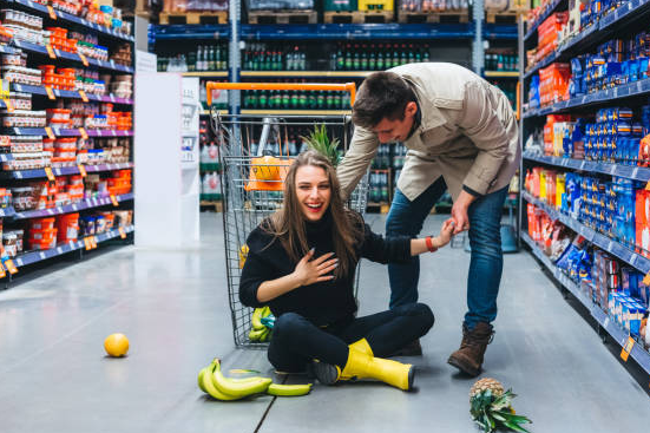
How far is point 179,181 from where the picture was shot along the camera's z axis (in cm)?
687

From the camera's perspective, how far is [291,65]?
10.4m

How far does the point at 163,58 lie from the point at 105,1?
1404mm

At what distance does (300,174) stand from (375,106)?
41cm

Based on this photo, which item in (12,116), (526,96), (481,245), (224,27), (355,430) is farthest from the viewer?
(224,27)

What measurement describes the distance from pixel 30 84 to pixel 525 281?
3677 millimetres

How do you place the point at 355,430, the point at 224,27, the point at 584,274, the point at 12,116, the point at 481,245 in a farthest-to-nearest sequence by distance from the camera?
the point at 224,27 > the point at 12,116 > the point at 584,274 > the point at 481,245 > the point at 355,430

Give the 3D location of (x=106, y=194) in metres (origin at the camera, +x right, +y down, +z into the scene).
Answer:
(-1.91, -0.20, 6.87)

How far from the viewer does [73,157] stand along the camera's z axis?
6.19m

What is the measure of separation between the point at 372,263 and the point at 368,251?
312 cm

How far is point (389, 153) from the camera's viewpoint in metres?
10.6

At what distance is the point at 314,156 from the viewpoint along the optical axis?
2858mm

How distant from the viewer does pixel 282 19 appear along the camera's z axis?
10.3 metres

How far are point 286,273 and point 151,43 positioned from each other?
8424mm

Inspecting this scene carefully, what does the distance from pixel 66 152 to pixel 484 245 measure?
4.01 metres

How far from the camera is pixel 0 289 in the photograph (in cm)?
500

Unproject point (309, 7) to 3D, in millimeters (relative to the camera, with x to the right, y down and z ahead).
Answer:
(-198, -2700, 10084)

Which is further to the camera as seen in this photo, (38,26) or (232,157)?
(38,26)

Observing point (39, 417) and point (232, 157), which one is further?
point (232, 157)

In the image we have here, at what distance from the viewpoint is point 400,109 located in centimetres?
269

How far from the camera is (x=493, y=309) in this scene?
315 cm

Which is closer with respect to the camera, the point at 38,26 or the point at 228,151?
the point at 228,151

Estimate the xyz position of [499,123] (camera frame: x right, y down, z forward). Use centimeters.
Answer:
(67, -36, 300)
